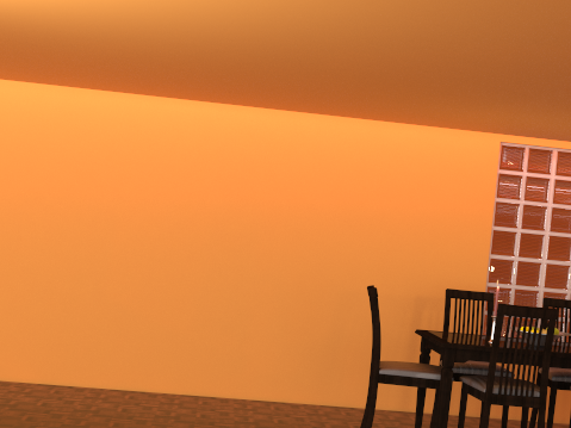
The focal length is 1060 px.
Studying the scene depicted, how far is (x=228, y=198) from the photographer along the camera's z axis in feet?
21.0

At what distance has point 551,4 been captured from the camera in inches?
112

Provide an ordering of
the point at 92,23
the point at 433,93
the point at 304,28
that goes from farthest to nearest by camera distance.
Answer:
1. the point at 433,93
2. the point at 92,23
3. the point at 304,28

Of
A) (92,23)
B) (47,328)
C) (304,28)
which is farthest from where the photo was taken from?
(47,328)

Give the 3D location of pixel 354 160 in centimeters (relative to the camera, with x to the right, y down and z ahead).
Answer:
(42, -33, 644)

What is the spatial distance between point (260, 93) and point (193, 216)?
1266mm

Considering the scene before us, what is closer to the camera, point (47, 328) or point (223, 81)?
point (223, 81)

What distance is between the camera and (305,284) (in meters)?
6.42

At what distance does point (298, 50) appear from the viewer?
3.99 metres

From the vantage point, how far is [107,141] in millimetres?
6362

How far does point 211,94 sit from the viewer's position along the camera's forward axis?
18.4ft

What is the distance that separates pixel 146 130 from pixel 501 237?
89.0 inches

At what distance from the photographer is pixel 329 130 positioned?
6.44m

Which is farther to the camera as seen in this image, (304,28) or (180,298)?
(180,298)

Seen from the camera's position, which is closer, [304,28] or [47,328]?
[304,28]

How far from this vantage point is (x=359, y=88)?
483 cm

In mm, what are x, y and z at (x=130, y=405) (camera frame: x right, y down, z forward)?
(-851, 1058, 5840)

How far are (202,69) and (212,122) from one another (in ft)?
5.42

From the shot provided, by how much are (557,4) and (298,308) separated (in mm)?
3815

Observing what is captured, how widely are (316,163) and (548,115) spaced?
5.80 feet

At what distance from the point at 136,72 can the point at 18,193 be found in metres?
1.64

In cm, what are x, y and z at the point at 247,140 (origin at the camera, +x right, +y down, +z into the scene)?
(-23, -44, 641)

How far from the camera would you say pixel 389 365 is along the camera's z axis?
5279 mm
